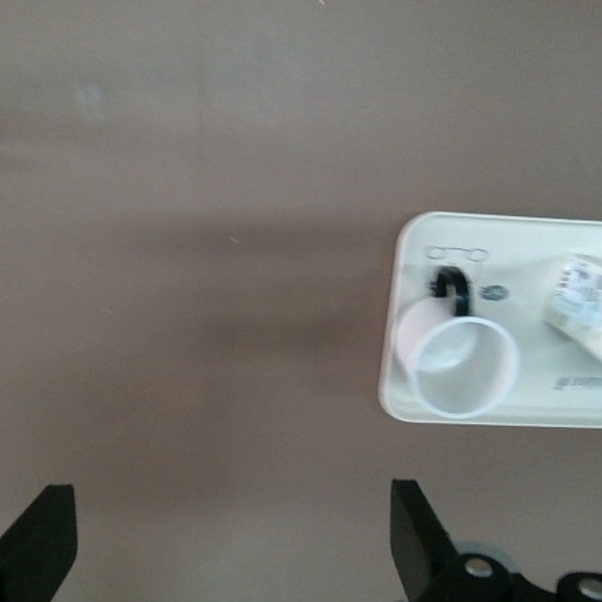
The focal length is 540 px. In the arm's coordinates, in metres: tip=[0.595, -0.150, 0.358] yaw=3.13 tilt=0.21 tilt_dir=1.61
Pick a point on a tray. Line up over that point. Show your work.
Tray: pixel (509, 255)
Spot straight below the gripper: (255, 248)
Gap right in the picture ≈ 0.247 m
Gap up in the picture ≈ -0.012 m
Picture right, in the arm's axes = (cos(yaw), sin(yaw)) = (cos(3.13), sin(3.13)) = (-1.000, 0.012)
Picture up, in the arm's axes = (-sin(yaw), cos(yaw)) = (-0.012, -1.000)
Move = gap right · picture right + gap up · picture up = 0.247 · (-1.000, 0.012) + (-0.012) · (-0.012, -1.000) = (-0.247, 0.015) m
Goal = tip + move = (0.595, -0.150) + (-0.247, 0.015) = (0.348, -0.135) m
Length of the move = √((-0.247)² + 0.015²) = 0.247 m
Lined up already (within 0.02 m)? 0.247 ≥ 0.02, so no
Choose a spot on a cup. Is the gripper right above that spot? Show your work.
Cup: pixel (456, 356)
Spot straight below the gripper: (255, 248)
Gap right in the picture ≈ 0.204 m
Gap up in the picture ≈ -0.117 m
Picture right, in the arm's axes = (cos(yaw), sin(yaw)) = (cos(3.13), sin(3.13)) = (-1.000, 0.012)
Picture up, in the arm's axes = (-sin(yaw), cos(yaw)) = (-0.012, -1.000)
Move = gap right · picture right + gap up · picture up = 0.204 · (-1.000, 0.012) + (-0.117) · (-0.012, -1.000) = (-0.203, 0.119) m
Goal = tip + move = (0.595, -0.150) + (-0.203, 0.119) = (0.392, -0.031) m
Length of the move = √((-0.203)² + 0.119²) = 0.235 m
Lined up (within 0.02 m)? 0.235 ≥ 0.02, so no
